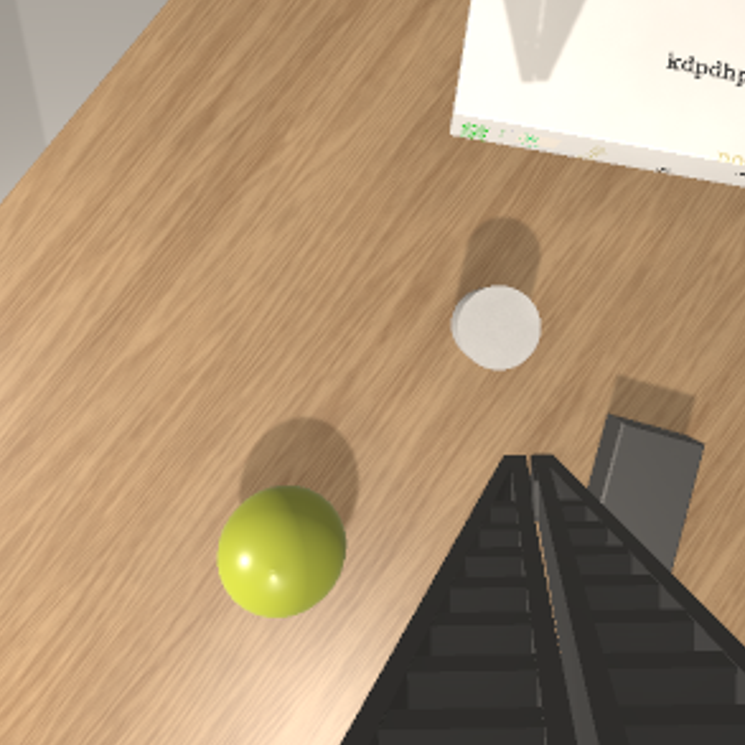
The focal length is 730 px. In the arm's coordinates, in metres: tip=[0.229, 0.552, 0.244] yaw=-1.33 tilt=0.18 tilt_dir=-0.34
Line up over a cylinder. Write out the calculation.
Cylinder: pixel (497, 326)
Where the gripper would land: (459, 375)
Gap right in the picture ≈ 0.014 m
Gap up in the picture ≈ 0.026 m
Picture right, in the arm's axes = (cos(yaw), sin(yaw)) = (cos(-1.33), sin(-1.33)) = (0.238, -0.971)
Picture up, in the arm's axes = (-sin(yaw), cos(yaw)) = (0.971, 0.238)
Move = gap right × picture right + gap up × picture up = 0.014 × (0.238, -0.971) + 0.026 × (0.971, 0.238) = (0.029, -0.007) m
New position = tip + move = (0.229, 0.552) + (0.029, -0.007) = (0.258, 0.545) m
Length of the move = √(0.029² + (-0.007)²) = 0.030 m
Lined up before the move (within 0.02 m)? 0.030 ≥ 0.02, so no
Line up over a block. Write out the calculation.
Block: pixel (647, 481)
Where the gripper would land: (459, 375)
Gap right in the picture ≈ 0.087 m
Gap up in the picture ≈ -0.050 m
Picture right, in the arm's axes = (cos(yaw), sin(yaw)) = (cos(-1.33), sin(-1.33)) = (0.238, -0.971)
Picture up, in the arm's axes = (-sin(yaw), cos(yaw)) = (0.971, 0.238)
Move = gap right × picture right + gap up × picture up = 0.087 × (0.238, -0.971) + (-0.050) × (0.971, 0.238) = (-0.028, -0.096) m
New position = tip + move = (0.229, 0.552) + (-0.028, -0.096) = (0.201, 0.456) m
Length of the move = √((-0.028)² + (-0.096)²) = 0.100 m
Lined up before the move (within 0.02 m)? 0.100 ≥ 0.02, so no
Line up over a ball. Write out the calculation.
Ball: pixel (280, 550)
Where the gripper would land: (459, 375)
Gap right in the picture ≈ -0.080 m
Gap up in the picture ≈ -0.066 m
Picture right, in the arm's axes = (cos(yaw), sin(yaw)) = (cos(-1.33), sin(-1.33)) = (0.238, -0.971)
Picture up, in the arm's axes = (-sin(yaw), cos(yaw)) = (0.971, 0.238)
Move = gap right × picture right + gap up × picture up = -0.080 × (0.238, -0.971) + (-0.066) × (0.971, 0.238) = (-0.083, 0.062) m
New position = tip + move = (0.229, 0.552) + (-0.083, 0.062) = (0.146, 0.614) m
Length of the move = √((-0.083)² + 0.062²) = 0.104 m
Lined up before the move (within 0.02 m)? 0.104 ≥ 0.02, so no
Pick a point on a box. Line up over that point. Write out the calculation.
Box: pixel (713, 62)
Where the gripper would land: (459, 375)
Gap right in the picture ≈ 0.118 m
Gap up in the picture ≈ 0.148 m
Picture right, in the arm's axes = (cos(yaw), sin(yaw)) = (cos(-1.33), sin(-1.33)) = (0.238, -0.971)
Picture up, in the arm's axes = (-sin(yaw), cos(yaw)) = (0.971, 0.238)
Move = gap right × picture right + gap up × picture up = 0.118 × (0.238, -0.971) + 0.148 × (0.971, 0.238) = (0.172, -0.079) m
New position = tip + move = (0.229, 0.552) + (0.172, -0.079) = (0.401, 0.473) m
Length of the move = √(0.172² + (-0.079)²) = 0.189 m
Lined up before the move (within 0.02 m)? 0.189 ≥ 0.02, so no
